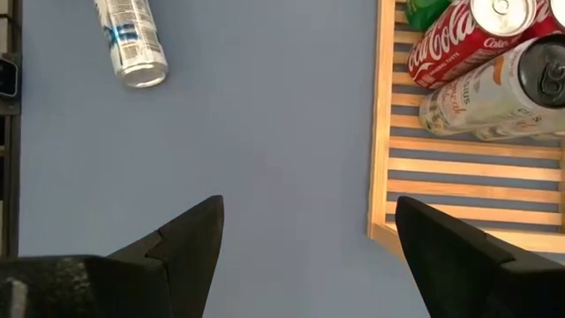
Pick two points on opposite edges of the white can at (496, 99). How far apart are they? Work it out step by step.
True size ≈ 5.1 cm
Edge pixels: (489, 61), (501, 122)
Size in the image = √((501 - 489)² + (122 - 61)²) = 62 px
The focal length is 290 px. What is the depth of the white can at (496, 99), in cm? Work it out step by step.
Depth = focal length × true size / size in the image = 290 × 5.1 / 62 = 23.9 cm
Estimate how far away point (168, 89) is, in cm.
35.9
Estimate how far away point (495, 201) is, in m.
0.347
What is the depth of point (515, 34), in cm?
23.5
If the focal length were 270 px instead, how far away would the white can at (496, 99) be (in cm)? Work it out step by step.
Depth = focal length × true size / size in the image = 270 × 5.1 / 62 = 22.2 cm
